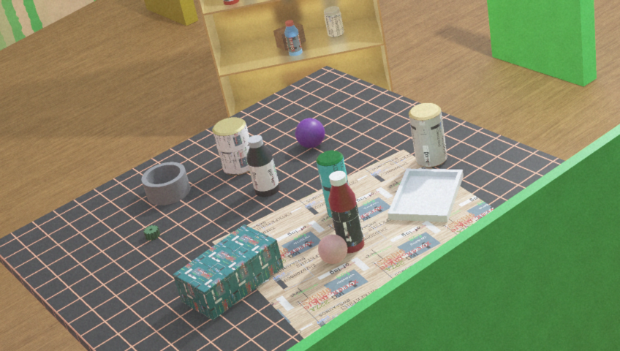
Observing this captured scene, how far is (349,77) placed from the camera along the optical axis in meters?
2.492

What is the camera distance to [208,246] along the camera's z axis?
1990 millimetres

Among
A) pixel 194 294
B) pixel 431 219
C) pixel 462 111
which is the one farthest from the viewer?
pixel 462 111

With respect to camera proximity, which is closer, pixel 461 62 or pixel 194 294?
pixel 194 294

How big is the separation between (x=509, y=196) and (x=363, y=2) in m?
2.061

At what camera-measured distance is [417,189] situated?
2.014 m

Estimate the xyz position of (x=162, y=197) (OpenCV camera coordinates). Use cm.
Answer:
(-31.6, 4.6, 213.8)

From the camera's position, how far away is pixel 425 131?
2.027 meters

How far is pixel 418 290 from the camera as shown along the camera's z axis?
1508 mm

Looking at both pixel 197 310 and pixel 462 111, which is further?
pixel 462 111

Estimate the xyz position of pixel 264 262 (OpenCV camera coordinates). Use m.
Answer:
(-0.084, 0.162, 1.843)

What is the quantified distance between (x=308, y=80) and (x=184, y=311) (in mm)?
875

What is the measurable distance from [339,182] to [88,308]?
1.765 ft

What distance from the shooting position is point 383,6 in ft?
15.109

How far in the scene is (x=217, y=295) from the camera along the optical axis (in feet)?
5.842

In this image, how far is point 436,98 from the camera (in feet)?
12.451

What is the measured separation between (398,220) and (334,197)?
0.587 ft

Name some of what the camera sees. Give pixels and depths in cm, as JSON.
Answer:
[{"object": "bottle", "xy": [345, 212], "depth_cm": 183.3}, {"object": "tray", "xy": [426, 195], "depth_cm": 199.1}]
